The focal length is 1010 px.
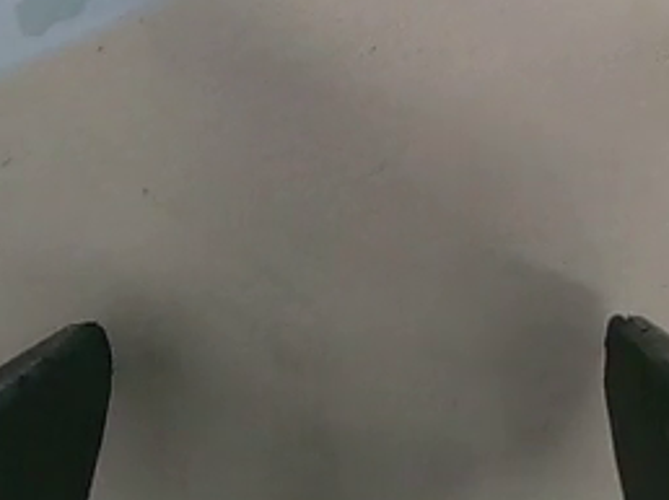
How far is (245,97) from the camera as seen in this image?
0.15 metres

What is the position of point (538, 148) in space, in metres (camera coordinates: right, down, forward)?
(0.031, -0.015, 0.150)

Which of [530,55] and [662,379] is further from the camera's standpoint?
[530,55]

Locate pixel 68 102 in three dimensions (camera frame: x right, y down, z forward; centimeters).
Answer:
(-3.9, -2.2, 15.0)

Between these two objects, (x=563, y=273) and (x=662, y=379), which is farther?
(x=563, y=273)

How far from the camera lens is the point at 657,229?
5.98 inches

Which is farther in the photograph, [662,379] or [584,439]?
[584,439]

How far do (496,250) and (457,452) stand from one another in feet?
0.11

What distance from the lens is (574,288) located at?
154mm

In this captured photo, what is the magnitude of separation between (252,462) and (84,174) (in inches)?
2.01

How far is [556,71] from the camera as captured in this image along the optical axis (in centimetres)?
14.8

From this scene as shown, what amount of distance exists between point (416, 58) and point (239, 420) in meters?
0.06

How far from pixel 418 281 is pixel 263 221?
0.03 meters

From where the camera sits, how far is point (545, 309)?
0.508 feet

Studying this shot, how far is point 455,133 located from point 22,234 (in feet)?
0.22

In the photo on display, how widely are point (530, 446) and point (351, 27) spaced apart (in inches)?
2.79

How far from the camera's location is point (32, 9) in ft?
0.48

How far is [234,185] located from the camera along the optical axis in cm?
15.2

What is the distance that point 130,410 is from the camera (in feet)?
0.52

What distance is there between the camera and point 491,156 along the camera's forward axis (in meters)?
0.15

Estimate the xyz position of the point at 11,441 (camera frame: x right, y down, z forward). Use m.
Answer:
(-0.035, 0.021, 0.114)
